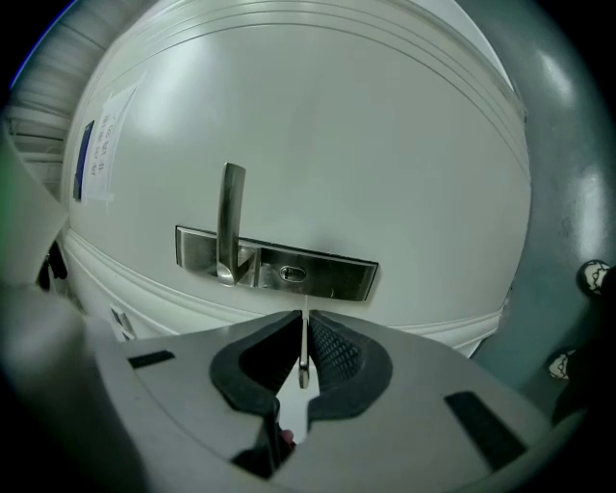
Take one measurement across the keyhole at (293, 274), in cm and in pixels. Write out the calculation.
True size: about 3.8 cm
Edges: (279, 272), (305, 276)
Apparent size = sqrt((305 - 279)^2 + (276 - 272)^2) = 26 px
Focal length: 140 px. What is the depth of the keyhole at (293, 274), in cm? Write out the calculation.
Depth = focal length * true size / apparent size = 140 * 3.8 / 26 = 20.5 cm
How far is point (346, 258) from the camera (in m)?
0.209
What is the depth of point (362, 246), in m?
0.208
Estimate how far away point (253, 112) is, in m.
0.159
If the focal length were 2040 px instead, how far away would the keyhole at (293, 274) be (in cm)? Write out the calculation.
Depth = focal length * true size / apparent size = 2040 * 3.8 / 26 = 298.2 cm
